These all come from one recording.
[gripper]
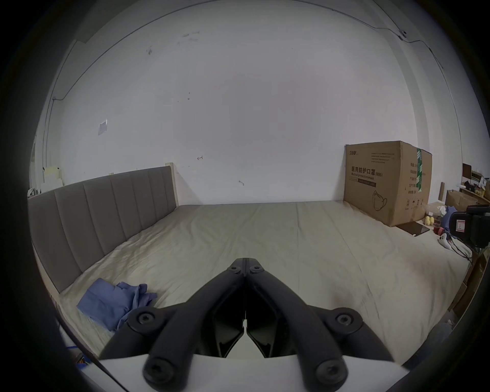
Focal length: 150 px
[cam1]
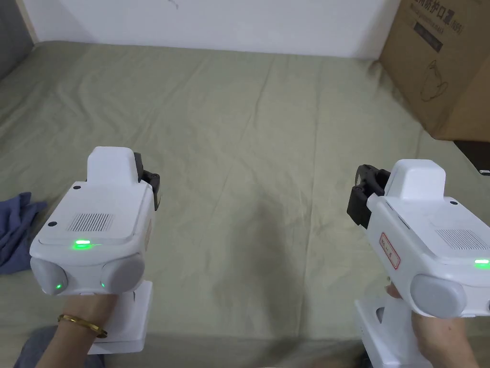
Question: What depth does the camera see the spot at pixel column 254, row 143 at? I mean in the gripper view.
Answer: roughly 107.9 centimeters

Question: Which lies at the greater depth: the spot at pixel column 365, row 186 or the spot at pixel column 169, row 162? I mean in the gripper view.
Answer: the spot at pixel column 169, row 162

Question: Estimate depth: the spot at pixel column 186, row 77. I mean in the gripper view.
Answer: roughly 94.3 centimeters

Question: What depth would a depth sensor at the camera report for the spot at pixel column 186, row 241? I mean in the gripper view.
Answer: roughly 61.7 centimeters

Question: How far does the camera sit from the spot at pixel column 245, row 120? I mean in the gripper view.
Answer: roughly 103.5 centimeters

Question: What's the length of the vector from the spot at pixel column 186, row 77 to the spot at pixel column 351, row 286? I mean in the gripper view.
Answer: roughly 171.2 centimeters

